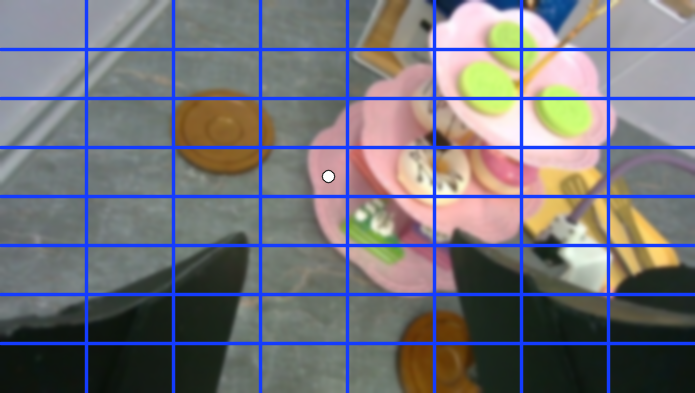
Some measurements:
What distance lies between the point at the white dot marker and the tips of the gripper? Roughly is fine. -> Around 269mm to the point at the white dot marker.
